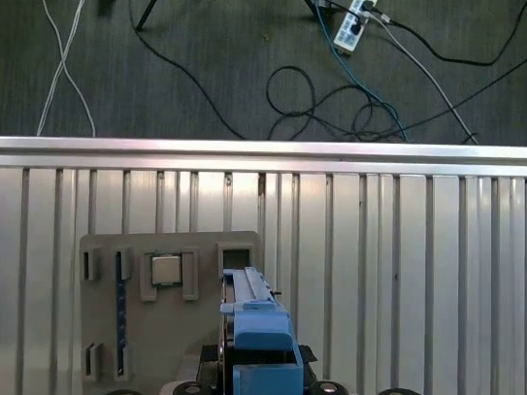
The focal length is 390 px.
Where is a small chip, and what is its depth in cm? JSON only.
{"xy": [164, 270], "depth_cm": 43.2}
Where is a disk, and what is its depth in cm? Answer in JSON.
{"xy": [249, 290], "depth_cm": 18.1}
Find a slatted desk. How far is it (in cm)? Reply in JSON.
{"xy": [406, 270], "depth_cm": 45.3}
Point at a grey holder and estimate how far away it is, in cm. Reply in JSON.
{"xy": [106, 245], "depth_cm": 44.2}
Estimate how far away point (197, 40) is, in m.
1.311
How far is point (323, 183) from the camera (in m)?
0.456
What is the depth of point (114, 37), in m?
1.312
